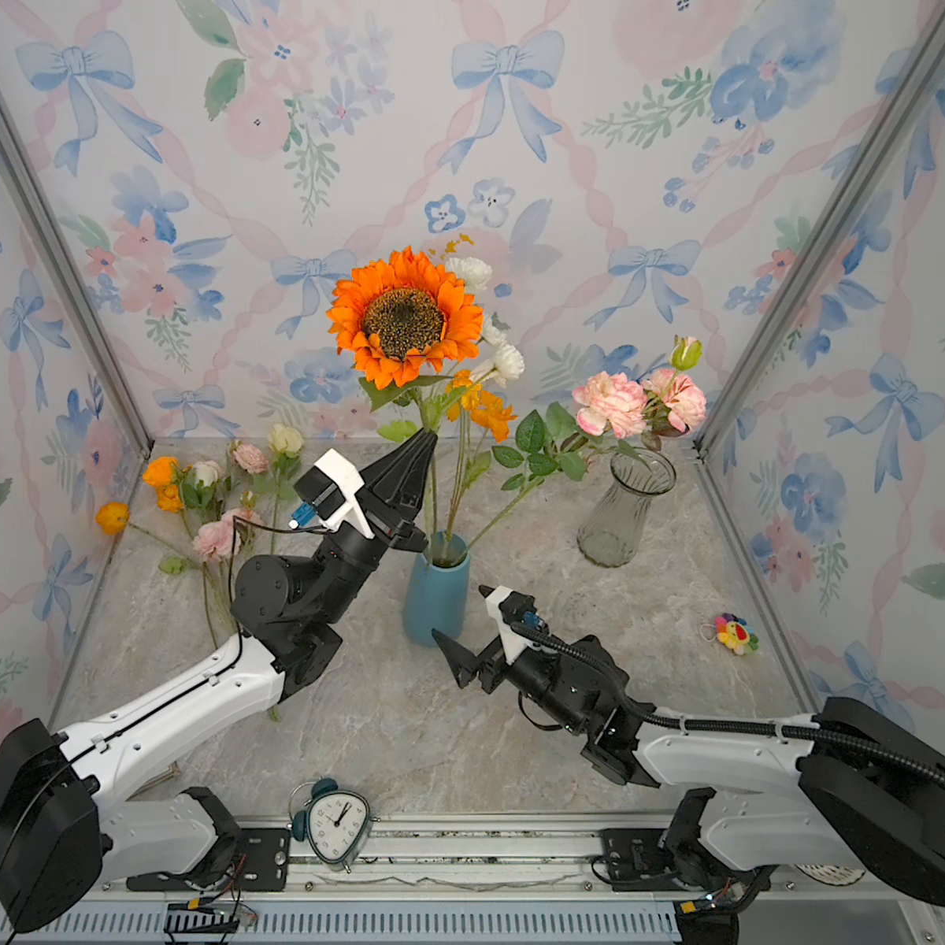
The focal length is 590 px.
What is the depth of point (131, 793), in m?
0.449
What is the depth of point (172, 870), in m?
0.612
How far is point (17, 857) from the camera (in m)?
0.407
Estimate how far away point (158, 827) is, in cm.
56.1
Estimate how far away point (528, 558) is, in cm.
105.8
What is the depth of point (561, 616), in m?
0.988
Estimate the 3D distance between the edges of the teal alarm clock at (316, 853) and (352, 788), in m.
0.085
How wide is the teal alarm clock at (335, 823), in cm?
8.6
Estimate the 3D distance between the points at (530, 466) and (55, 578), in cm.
77.4
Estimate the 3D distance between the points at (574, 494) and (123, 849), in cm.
93.3
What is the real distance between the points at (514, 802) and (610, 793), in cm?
13.4
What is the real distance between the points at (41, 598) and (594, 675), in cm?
82.3
